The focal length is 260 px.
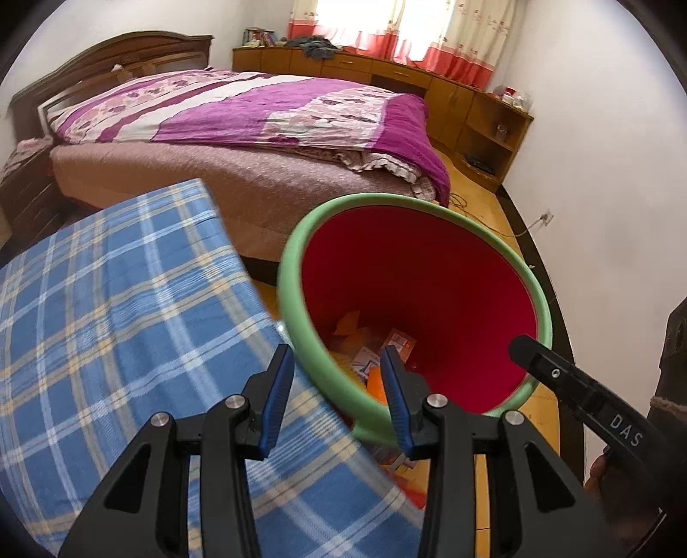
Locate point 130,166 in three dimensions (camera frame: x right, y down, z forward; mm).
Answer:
(-688, -384, 594)

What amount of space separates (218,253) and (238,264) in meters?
0.025

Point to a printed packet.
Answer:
(399, 341)

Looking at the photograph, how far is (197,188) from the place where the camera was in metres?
0.290

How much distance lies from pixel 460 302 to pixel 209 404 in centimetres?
30.3

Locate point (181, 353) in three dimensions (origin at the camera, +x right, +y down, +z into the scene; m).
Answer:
(-0.111, 0.048, 0.156)

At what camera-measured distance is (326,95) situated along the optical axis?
995 millimetres

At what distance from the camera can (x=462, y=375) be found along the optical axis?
0.952ft

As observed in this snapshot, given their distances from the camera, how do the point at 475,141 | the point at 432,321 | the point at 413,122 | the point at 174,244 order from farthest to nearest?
the point at 475,141 > the point at 413,122 > the point at 432,321 > the point at 174,244

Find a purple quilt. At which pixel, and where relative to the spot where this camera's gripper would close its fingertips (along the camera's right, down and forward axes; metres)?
(258, 112), offset (-0.229, -0.514, 0.467)

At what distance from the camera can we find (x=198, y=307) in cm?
18.4

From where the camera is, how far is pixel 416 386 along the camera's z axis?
87mm

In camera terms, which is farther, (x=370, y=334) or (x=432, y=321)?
(x=370, y=334)

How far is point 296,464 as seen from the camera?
127mm

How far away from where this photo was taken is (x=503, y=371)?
21.0cm

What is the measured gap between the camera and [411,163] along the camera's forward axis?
53.1 centimetres

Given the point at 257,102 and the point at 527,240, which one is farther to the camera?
the point at 527,240

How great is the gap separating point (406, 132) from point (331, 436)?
71.4 centimetres

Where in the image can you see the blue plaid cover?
[107,322]

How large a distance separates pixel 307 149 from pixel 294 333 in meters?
0.546
